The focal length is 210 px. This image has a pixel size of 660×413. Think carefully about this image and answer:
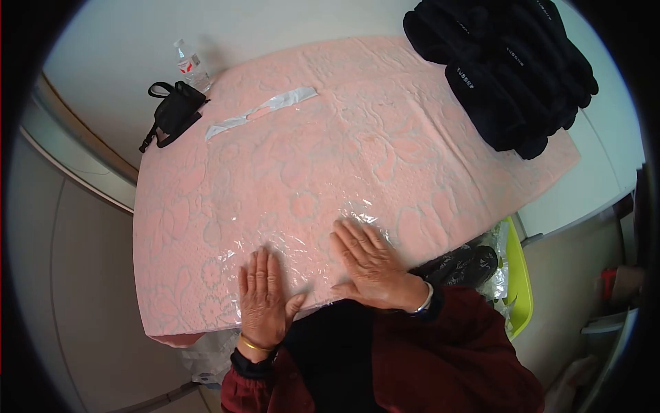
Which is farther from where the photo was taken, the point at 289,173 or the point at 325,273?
the point at 289,173

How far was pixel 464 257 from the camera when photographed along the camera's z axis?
52.5cm

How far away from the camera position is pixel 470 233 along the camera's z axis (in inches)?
13.47

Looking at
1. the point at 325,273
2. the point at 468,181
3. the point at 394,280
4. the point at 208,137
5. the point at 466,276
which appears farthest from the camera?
the point at 466,276

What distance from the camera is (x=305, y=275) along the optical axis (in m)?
0.337

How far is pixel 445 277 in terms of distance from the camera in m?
0.496

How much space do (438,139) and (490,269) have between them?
1.464 feet

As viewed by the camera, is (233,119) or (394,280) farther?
(233,119)

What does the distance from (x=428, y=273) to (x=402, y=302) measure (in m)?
0.236

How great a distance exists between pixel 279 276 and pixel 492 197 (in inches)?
18.34

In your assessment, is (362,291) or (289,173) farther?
(289,173)

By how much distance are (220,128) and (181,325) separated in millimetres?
462

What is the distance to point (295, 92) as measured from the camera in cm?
46.1

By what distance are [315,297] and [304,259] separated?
0.218ft

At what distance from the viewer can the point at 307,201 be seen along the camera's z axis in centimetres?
37.7

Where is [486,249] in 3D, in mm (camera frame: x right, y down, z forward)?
(500, 107, 528)

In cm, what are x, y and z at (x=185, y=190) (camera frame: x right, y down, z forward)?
(-32.8, -5.8, 39.8)

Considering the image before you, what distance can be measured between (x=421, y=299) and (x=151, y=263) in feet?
1.802

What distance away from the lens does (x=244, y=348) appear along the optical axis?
26.1 centimetres

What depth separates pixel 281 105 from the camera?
458 mm

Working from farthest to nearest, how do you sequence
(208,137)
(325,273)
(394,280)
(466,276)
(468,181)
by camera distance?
(466,276)
(208,137)
(468,181)
(325,273)
(394,280)

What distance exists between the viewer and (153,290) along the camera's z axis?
32.7 cm

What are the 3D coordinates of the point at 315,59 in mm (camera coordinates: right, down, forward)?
(-43, -496, 533)
